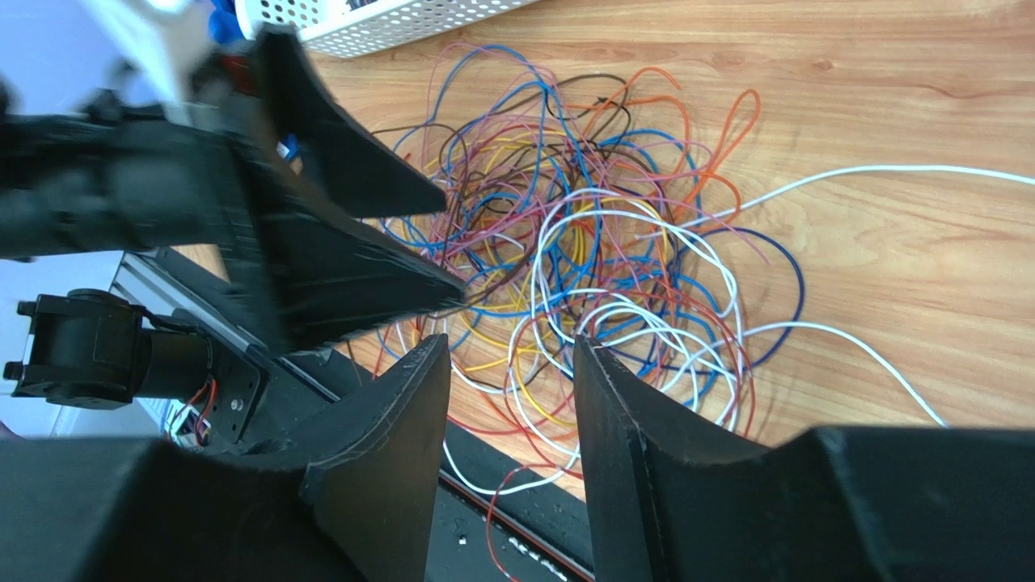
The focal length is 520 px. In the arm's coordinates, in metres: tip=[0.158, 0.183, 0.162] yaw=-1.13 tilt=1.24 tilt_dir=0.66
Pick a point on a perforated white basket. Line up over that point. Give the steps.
Perforated white basket: pixel (346, 33)
Where the gripper would land: (666, 392)
Gap right in the picture ≈ -0.204 m
Gap up in the picture ≈ 0.280 m
Picture right, in the arm's axes = (cos(yaw), sin(yaw)) = (cos(-1.13), sin(-1.13)) = (0.427, -0.904)
Picture up, in the arm's axes = (-sin(yaw), cos(yaw)) = (0.904, 0.427)
Move = gap right × picture right + gap up × picture up = -0.204 × (0.427, -0.904) + 0.280 × (0.904, 0.427) = (0.166, 0.304) m
Goal = tip + move = (0.158, 0.183) + (0.166, 0.304) = (0.324, 0.487) m
Length of the move = √(0.166² + 0.304²) = 0.346 m
Already lined up (within 0.02 m)? 0.346 ≥ 0.02, so no
